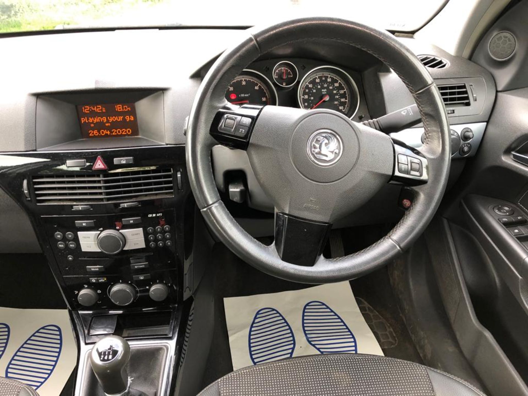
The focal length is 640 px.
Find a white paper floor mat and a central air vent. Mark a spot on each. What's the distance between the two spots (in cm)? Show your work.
White paper floor mat: pixel (297, 324), depth ≈ 148.3 cm
Central air vent: pixel (103, 186), depth ≈ 107.0 cm
Gap in the image plane ≈ 46.2 cm
Depth gap = 148.3 - 107.0 = 41.3 cm
Total distance = √(gap in the image plane² + depth gap²) = √(46.2² + 41.3²) = 62.0 cm
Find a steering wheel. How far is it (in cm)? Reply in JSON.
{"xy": [316, 157], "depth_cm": 96.8}
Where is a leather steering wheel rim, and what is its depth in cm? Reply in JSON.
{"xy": [217, 102], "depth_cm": 95.5}
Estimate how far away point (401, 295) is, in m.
1.518
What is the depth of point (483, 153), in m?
1.275
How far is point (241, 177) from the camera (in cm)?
115.7
